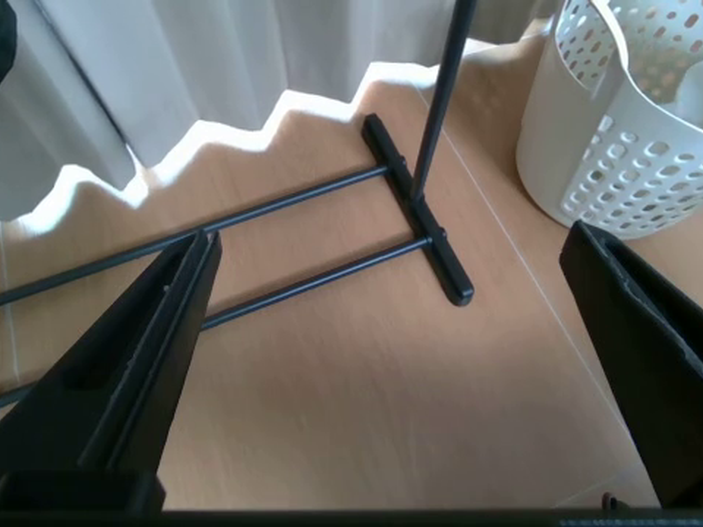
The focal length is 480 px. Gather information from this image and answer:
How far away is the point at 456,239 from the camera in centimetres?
85.1

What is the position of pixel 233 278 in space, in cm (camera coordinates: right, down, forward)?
(-19.9, 2.5, 80.6)

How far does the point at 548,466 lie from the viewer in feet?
2.27

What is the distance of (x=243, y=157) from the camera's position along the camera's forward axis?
3.007ft

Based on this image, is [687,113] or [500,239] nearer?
[687,113]

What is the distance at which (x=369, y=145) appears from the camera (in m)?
0.93

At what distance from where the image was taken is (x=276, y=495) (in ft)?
2.19

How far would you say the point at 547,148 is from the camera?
76.0 centimetres

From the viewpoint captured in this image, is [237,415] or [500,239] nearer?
[237,415]

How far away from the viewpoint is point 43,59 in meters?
0.60

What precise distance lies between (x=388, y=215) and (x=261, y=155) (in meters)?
0.27

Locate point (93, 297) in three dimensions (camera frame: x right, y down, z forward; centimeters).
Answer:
(-42.7, 5.7, 78.7)

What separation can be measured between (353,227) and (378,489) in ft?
1.40

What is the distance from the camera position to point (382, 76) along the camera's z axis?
1002 mm

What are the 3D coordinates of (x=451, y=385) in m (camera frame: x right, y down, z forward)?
(0.154, 0.189, 0.740)

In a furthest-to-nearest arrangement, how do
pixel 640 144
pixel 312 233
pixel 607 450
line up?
pixel 312 233 → pixel 607 450 → pixel 640 144

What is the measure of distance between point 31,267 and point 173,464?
421 millimetres

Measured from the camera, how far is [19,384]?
28.60 inches

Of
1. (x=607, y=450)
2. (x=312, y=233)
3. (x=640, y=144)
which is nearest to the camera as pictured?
(x=640, y=144)

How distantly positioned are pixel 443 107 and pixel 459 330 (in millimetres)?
352

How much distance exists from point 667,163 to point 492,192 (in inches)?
12.67

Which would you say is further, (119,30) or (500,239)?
(500,239)

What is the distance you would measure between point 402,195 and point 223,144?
1.183 feet
